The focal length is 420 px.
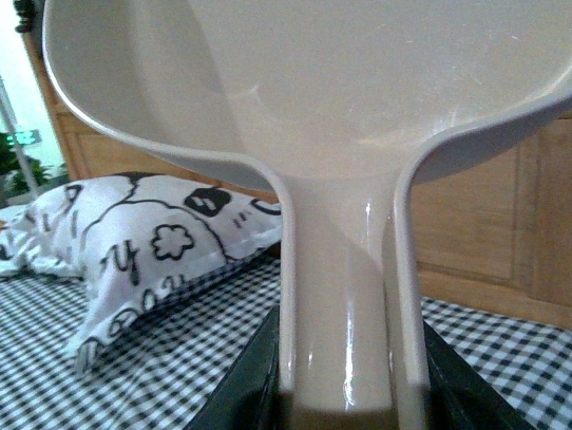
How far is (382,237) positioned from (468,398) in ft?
0.141

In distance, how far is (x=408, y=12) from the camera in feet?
0.563

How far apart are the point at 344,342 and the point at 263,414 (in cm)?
2.5

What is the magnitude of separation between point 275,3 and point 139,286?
51.3 centimetres

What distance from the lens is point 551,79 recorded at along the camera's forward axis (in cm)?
15.2

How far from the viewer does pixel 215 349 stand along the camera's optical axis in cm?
56.8

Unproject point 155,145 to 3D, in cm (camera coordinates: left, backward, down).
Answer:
(3.5, -11.5, -1.9)

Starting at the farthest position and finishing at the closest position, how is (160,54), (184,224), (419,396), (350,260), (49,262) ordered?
(49,262) → (184,224) → (160,54) → (350,260) → (419,396)

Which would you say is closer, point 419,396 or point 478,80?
point 419,396

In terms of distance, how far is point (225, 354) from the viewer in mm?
553

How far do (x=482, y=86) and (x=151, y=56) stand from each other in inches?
5.75

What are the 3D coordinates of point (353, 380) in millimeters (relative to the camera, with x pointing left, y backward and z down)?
(-13, -82, 33)

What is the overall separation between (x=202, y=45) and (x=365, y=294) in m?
0.154

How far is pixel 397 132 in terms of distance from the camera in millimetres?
163

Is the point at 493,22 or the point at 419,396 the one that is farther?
the point at 493,22

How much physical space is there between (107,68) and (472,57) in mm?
151

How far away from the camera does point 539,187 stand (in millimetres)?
505

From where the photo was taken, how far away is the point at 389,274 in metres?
0.088

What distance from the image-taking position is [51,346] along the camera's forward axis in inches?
24.06

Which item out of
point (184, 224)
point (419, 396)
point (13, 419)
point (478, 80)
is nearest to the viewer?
point (419, 396)

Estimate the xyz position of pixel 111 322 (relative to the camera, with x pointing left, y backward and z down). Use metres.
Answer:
(0.239, -0.579, 0.147)

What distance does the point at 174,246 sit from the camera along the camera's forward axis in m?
0.665

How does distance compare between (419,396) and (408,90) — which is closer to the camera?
(419,396)
